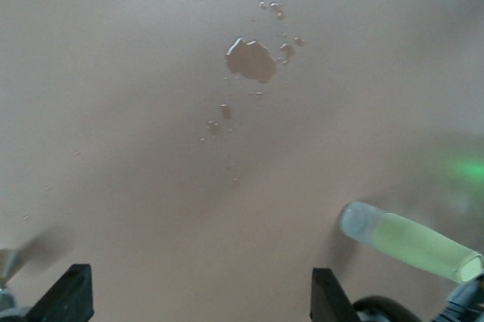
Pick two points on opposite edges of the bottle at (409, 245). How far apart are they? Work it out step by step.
Actual span ≈ 6.5 cm
Opposite edges: (403, 262), (419, 224)
Span in the image = sqrt((419 - 403)^2 + (262 - 224)^2) = 41 px
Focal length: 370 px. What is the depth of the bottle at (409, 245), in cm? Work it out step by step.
Depth = focal length * actual span / span in the image = 370 * 6.5 / 41 = 58.7 cm
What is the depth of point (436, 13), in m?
0.76
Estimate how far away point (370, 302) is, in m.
0.12
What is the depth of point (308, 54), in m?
0.64
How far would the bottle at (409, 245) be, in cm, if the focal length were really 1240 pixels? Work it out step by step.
Depth = focal length * actual span / span in the image = 1240 * 6.5 / 41 = 196.6 cm
